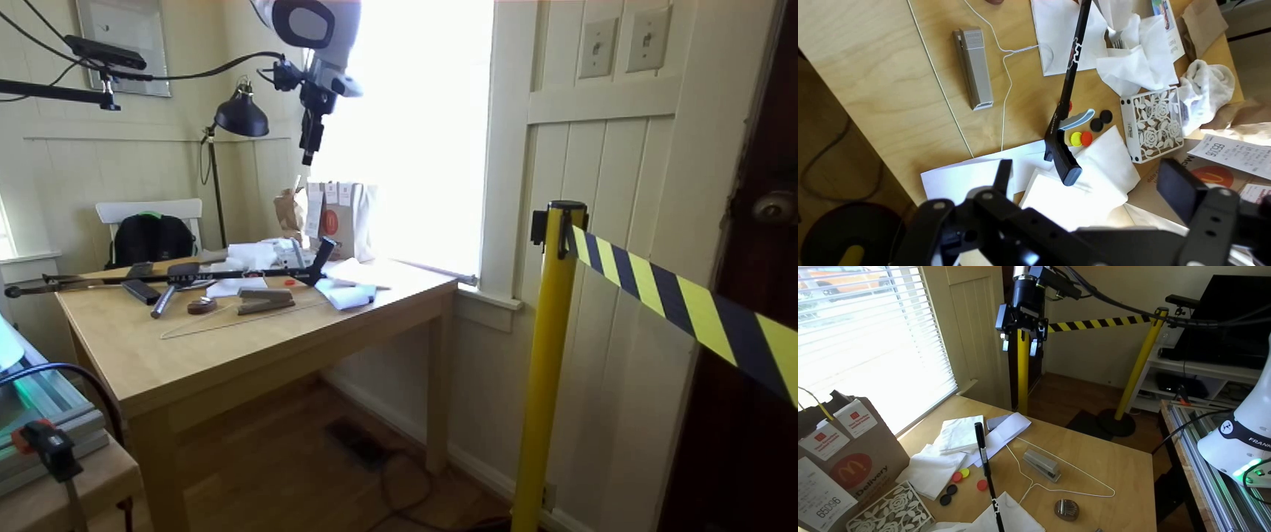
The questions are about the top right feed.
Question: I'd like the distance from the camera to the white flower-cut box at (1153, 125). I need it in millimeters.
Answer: 630 millimeters

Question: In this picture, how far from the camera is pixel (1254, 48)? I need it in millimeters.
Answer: 1215 millimeters

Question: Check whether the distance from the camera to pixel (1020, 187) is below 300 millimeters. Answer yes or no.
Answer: no

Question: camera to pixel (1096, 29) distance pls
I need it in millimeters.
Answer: 573 millimeters

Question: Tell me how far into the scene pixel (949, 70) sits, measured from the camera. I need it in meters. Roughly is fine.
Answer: 0.47 meters

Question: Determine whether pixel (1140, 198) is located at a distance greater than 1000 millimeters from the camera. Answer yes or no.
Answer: no

